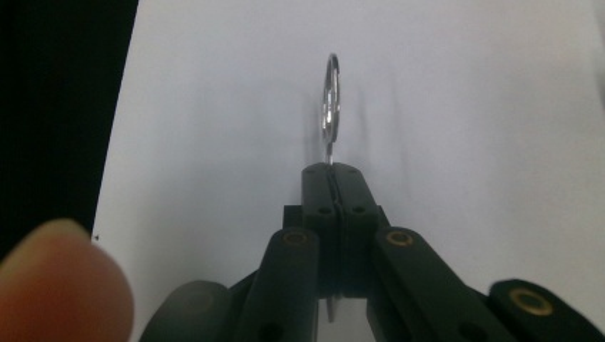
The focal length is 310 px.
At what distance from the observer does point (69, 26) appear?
14.8cm

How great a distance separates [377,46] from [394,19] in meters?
0.015

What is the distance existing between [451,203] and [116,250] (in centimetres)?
12.7

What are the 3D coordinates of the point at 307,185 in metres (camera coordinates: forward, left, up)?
(0.086, -0.002, -0.004)

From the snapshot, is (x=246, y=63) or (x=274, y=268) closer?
(x=274, y=268)

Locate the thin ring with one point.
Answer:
[330,107]

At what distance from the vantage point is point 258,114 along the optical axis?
127 mm

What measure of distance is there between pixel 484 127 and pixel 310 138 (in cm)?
6.6

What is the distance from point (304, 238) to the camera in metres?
0.070

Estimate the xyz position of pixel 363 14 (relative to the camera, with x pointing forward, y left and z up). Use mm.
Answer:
(134, -26, 67)

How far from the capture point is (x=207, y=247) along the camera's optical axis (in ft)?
0.380

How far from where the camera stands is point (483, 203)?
0.110 metres

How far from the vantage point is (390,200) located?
11.4 centimetres

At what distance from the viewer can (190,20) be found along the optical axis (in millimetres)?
142

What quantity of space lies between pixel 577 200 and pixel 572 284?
0.029 metres

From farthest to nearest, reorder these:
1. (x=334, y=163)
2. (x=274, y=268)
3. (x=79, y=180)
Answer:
1. (x=79, y=180)
2. (x=334, y=163)
3. (x=274, y=268)

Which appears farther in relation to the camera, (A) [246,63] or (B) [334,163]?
(A) [246,63]

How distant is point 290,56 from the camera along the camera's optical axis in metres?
0.132
